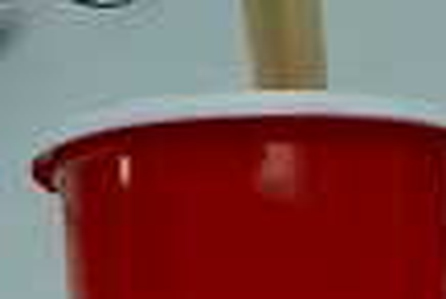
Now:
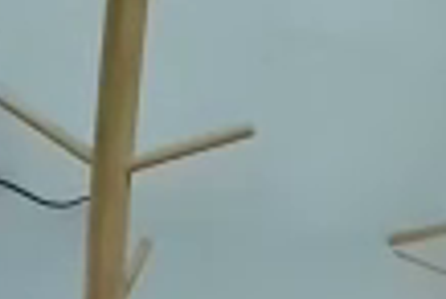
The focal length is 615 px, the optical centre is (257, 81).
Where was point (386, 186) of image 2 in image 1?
out of view
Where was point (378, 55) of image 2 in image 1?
out of view
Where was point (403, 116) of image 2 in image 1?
out of view
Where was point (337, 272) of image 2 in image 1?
out of view
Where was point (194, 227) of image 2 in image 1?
out of view
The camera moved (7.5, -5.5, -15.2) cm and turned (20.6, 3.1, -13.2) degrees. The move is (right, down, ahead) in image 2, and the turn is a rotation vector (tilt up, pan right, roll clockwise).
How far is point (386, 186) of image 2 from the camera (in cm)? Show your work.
Same point in image 1: out of view, so can't triangulate
Estimated depth ≈ 107.0 cm
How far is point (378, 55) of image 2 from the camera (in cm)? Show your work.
Same point in image 1: out of view, so can't triangulate
Estimated depth ≈ 105.9 cm
